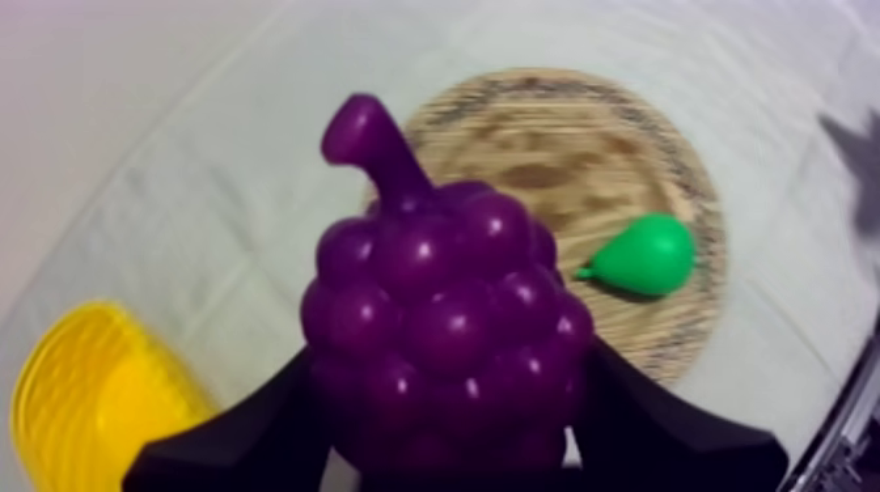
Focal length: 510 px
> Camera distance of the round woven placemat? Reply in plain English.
About 45 cm from the camera.
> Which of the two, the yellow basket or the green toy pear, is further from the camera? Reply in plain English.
The yellow basket is deeper.
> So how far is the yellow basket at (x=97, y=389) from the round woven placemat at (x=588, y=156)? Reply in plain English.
They're about 54 cm apart.
